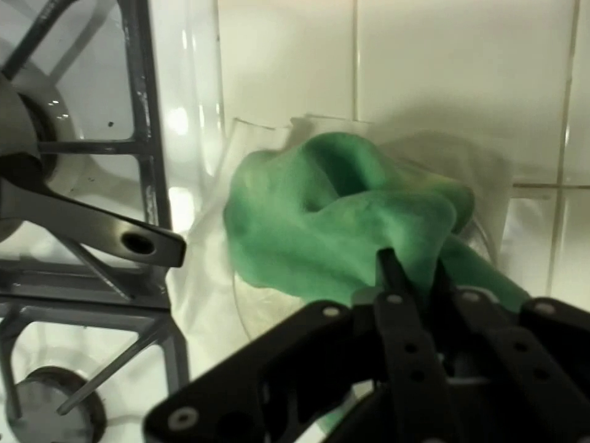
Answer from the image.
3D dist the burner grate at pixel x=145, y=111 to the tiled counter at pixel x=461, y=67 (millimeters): 195
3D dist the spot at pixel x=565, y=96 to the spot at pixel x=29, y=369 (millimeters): 466
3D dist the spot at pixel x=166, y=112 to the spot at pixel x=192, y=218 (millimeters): 70
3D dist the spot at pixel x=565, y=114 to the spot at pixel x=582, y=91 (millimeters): 14
